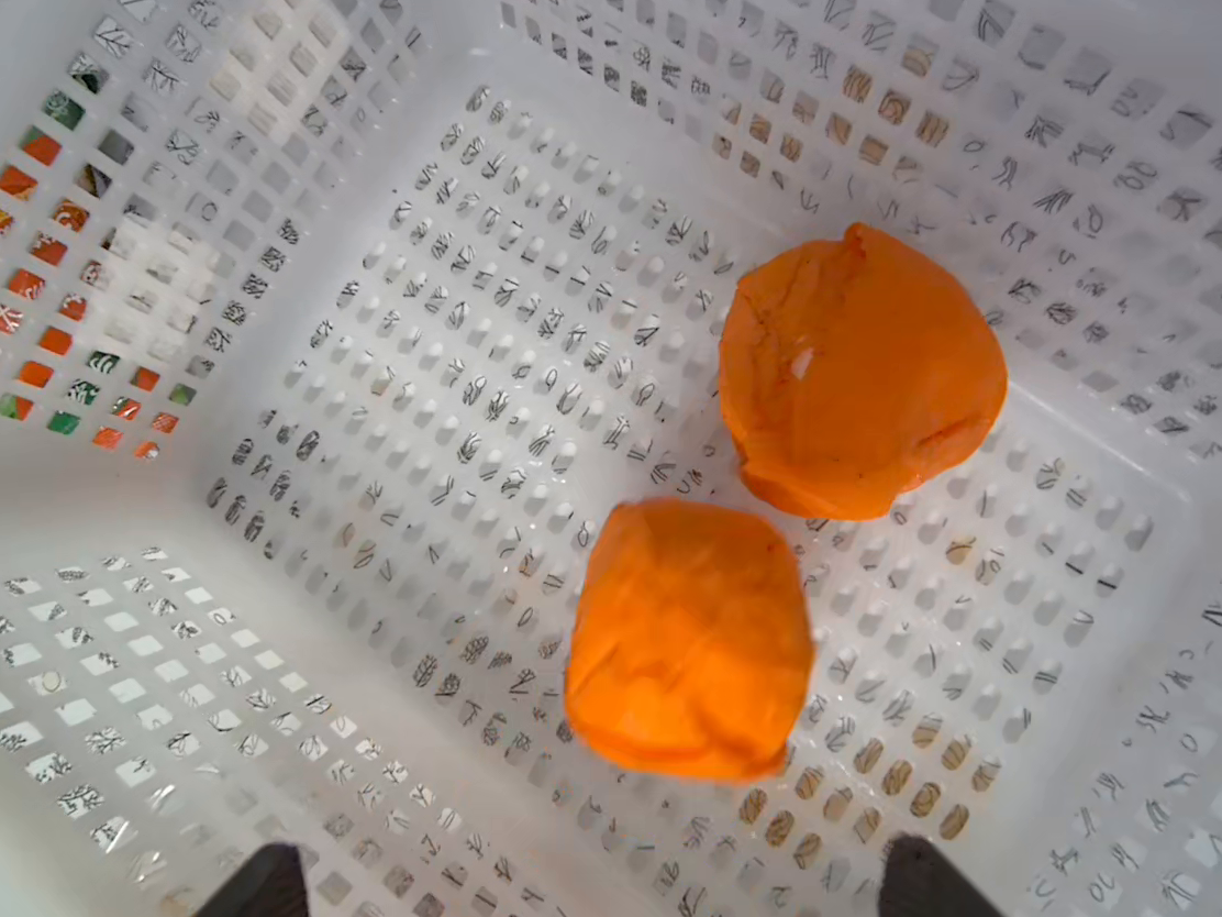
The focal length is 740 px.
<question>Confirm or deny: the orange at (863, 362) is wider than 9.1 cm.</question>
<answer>No</answer>
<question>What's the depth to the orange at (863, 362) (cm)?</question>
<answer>It's about 18.0 cm away.</answer>
